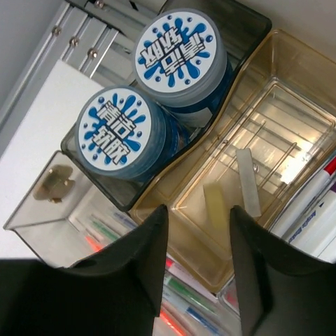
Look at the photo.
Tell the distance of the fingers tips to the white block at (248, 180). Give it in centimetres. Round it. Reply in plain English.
The gap between the jaw tips and the white block at (248, 180) is about 8 centimetres.

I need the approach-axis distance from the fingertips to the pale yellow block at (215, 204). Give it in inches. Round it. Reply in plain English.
The approach depth from the fingertips to the pale yellow block at (215, 204) is about 2 inches.

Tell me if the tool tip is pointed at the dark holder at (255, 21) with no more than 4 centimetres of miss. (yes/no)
No.

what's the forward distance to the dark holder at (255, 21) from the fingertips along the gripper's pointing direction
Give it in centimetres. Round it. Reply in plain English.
The dark holder at (255, 21) lies ahead of the gripper tips, along the gripper axis, by 11 centimetres.

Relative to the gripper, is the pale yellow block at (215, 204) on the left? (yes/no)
No.

